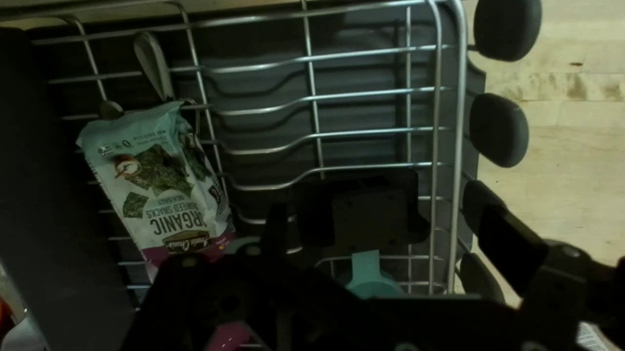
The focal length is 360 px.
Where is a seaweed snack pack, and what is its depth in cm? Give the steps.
Pixel: (161, 189)
Edge pixels: (112, 205), (209, 162)
Apparent size = sqrt((209 - 112)^2 + (205 - 162)^2) = 106 px
Real size: about 8.4 cm
Distance = focal length * real size / apparent size = 360 * 8.4 / 106 = 28.5 cm
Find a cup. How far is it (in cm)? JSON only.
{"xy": [373, 285], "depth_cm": 27.4}
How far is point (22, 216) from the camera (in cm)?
25.7
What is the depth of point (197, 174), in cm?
27.3
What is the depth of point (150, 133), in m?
0.25
